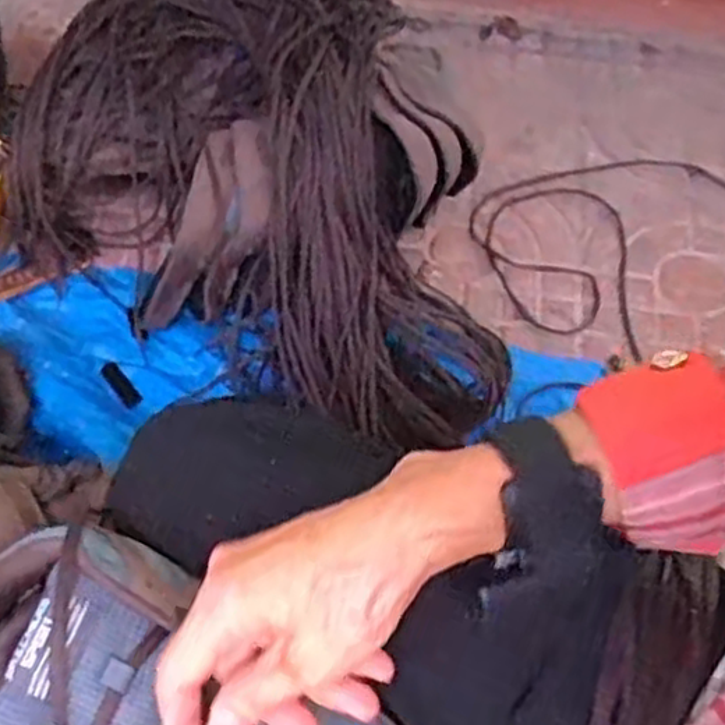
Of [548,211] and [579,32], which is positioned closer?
[548,211]

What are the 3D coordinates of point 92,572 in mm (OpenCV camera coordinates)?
(-115, 89, 372)

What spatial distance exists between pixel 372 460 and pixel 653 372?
501mm

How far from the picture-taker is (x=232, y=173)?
0.840 m

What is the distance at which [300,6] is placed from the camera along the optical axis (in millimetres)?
898

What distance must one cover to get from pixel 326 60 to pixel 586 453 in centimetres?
61.2

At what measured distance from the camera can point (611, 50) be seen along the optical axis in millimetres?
1187

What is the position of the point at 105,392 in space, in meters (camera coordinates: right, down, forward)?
(-0.258, 0.030, 0.878)

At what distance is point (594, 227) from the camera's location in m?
1.050

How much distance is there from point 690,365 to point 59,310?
2.390ft

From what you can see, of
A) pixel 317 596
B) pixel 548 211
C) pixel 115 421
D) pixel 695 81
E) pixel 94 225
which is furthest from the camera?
pixel 695 81

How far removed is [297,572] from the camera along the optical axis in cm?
32.4

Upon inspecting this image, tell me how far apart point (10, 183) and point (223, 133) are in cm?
22.1

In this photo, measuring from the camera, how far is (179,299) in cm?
87.8

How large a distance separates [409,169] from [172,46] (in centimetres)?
28.1

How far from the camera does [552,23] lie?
46.81 inches

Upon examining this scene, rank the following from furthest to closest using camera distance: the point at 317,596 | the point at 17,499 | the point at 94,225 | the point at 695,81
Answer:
the point at 695,81
the point at 94,225
the point at 17,499
the point at 317,596

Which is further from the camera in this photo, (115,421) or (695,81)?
(695,81)

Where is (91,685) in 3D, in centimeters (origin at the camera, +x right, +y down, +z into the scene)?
(-11.2, 13.4, 36.2)

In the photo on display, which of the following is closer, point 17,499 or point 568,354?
point 17,499

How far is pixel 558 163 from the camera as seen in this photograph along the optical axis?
1105 mm

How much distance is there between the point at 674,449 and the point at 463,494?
0.075 meters

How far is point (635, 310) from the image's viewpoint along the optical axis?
39.22 inches
